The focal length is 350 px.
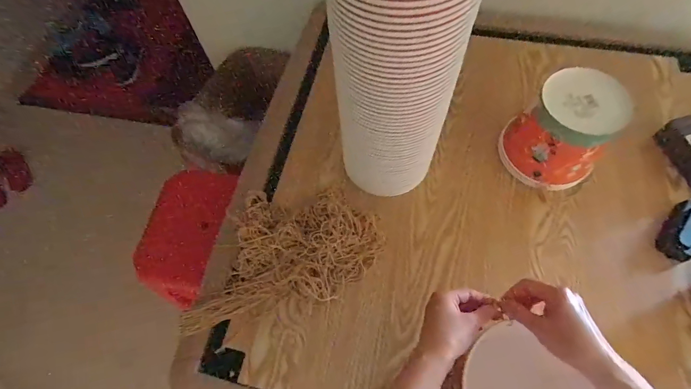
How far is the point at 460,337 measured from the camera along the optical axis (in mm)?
393

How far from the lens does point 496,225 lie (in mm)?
621

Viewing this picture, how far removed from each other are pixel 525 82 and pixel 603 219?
32.7 cm

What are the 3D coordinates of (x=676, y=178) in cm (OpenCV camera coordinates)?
(58.4, -2.9, 62.6)

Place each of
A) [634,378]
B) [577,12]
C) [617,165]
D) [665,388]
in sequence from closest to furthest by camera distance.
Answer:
[634,378] → [665,388] → [617,165] → [577,12]

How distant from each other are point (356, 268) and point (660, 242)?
1.670ft

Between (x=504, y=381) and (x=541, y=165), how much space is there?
34.7 centimetres

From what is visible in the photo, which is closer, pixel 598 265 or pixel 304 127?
pixel 598 265

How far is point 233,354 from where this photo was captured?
1.813ft

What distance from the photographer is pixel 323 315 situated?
568mm

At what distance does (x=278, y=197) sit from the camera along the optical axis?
656mm

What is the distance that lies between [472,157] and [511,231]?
16.2cm

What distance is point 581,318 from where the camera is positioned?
14.63 inches

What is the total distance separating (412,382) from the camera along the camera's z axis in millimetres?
368

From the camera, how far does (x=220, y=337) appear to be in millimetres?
559

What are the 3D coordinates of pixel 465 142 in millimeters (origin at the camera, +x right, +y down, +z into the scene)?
(242, -104, 712)

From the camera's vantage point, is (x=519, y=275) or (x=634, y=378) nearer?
(x=634, y=378)

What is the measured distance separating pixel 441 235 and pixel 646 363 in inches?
13.47

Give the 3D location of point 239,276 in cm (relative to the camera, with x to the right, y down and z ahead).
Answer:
(-17.3, 13.4, 58.3)

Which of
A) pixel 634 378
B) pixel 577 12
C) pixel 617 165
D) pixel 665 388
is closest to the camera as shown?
pixel 634 378

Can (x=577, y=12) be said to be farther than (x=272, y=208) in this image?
Yes

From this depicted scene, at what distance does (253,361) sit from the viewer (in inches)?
21.55

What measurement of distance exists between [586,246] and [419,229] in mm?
277
